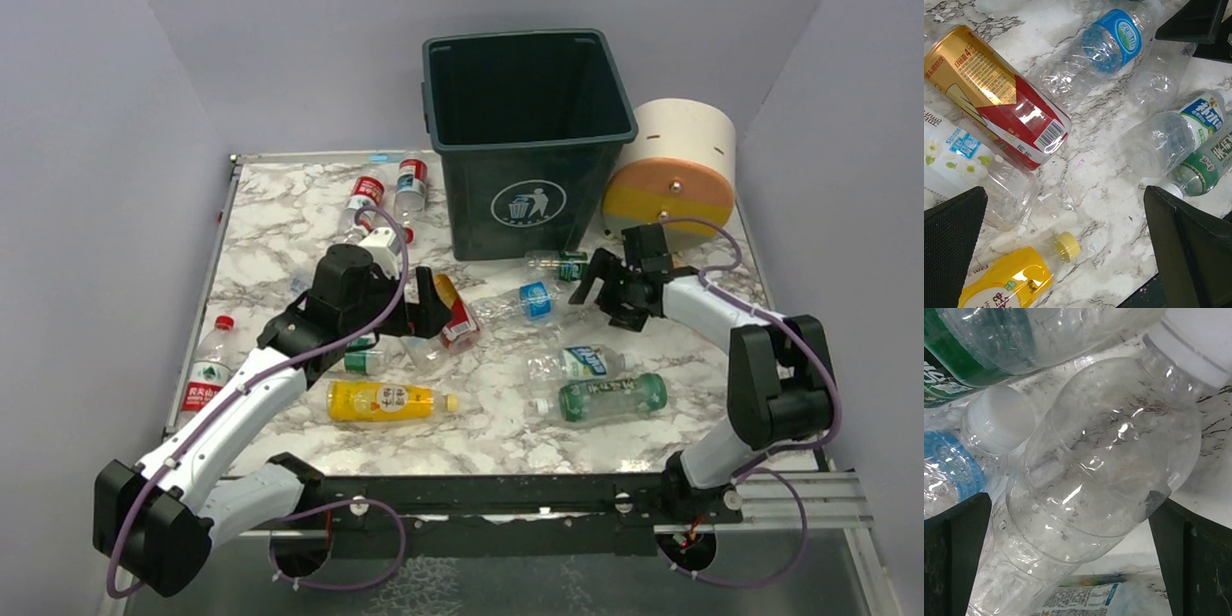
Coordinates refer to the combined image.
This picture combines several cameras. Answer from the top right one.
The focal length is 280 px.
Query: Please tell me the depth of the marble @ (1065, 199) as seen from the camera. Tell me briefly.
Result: Maybe 33.9 cm.
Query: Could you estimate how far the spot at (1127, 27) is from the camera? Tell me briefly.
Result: Close to 32.3 cm.
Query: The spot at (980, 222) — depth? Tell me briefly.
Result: About 14.1 cm.
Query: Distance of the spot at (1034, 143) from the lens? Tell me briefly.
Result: The depth is 25.8 cm.
